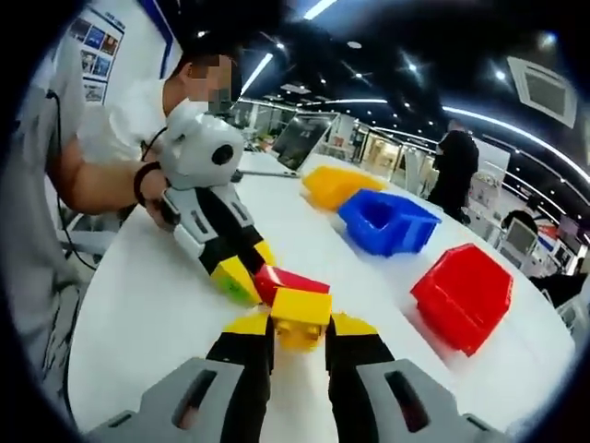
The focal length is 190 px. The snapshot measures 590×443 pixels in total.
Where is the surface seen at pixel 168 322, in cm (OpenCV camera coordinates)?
(-10.9, 8.3, 12.0)

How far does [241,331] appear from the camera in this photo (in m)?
0.079

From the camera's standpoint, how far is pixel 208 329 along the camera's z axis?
13.0cm

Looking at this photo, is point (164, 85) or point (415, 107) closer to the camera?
point (164, 85)

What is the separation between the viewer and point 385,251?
0.952 ft

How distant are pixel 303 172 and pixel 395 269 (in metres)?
0.562

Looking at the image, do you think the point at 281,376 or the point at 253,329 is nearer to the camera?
the point at 253,329

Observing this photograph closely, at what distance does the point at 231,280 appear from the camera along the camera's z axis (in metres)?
0.149

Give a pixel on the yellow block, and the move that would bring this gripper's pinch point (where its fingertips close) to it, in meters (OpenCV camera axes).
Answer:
[299,315], offset (-0.011, -0.007, -0.033)

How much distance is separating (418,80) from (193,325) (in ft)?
13.376

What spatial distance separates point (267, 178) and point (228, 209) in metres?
0.377

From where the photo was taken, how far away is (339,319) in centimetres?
9.2

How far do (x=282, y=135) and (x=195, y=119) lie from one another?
775 millimetres

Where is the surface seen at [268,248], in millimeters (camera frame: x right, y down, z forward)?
(-32, 27, 203)

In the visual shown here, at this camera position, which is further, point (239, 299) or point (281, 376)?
point (239, 299)

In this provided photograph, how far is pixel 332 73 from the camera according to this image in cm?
333.8

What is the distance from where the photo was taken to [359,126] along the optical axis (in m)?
4.894

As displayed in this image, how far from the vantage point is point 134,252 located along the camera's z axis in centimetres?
17.0
